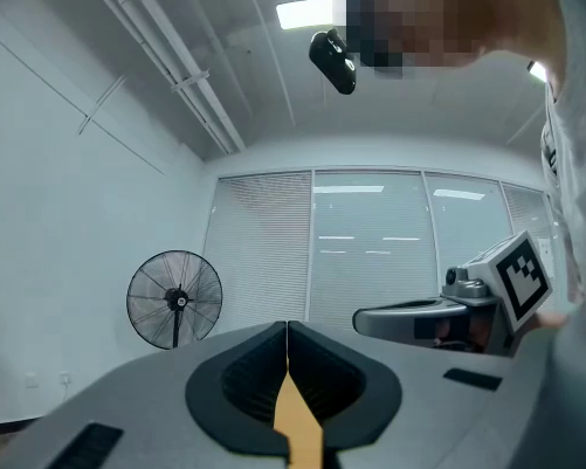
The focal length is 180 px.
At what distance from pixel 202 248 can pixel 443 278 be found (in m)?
2.395

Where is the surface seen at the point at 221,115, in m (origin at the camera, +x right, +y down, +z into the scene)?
(-0.727, -1.243, 1.557)

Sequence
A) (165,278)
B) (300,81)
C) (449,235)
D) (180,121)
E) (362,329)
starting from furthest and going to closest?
(300,81)
(180,121)
(449,235)
(165,278)
(362,329)

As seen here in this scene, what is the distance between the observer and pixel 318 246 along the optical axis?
5.183ft

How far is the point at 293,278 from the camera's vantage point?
60.38 inches

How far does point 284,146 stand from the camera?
1990 mm

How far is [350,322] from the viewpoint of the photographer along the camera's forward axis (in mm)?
1341

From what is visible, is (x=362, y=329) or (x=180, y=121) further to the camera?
(x=180, y=121)

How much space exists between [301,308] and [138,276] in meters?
1.327

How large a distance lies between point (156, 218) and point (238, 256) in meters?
0.916

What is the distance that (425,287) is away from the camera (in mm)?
1309

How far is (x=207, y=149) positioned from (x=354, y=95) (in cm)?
221.0

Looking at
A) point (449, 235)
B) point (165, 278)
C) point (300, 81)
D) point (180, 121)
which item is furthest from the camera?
point (300, 81)

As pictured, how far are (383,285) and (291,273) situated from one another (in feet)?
2.624

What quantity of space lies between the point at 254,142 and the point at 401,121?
1.910 m

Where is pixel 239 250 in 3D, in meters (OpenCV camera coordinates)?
(-0.537, 0.163, 1.711)

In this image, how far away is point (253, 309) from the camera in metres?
1.512

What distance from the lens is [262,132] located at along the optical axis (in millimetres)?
2131

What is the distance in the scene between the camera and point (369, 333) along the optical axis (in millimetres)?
147

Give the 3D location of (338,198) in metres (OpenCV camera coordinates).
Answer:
(0.445, -0.355, 1.686)

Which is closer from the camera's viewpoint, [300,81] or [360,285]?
[360,285]

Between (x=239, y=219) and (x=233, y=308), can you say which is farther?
(x=239, y=219)

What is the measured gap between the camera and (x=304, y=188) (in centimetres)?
177.8
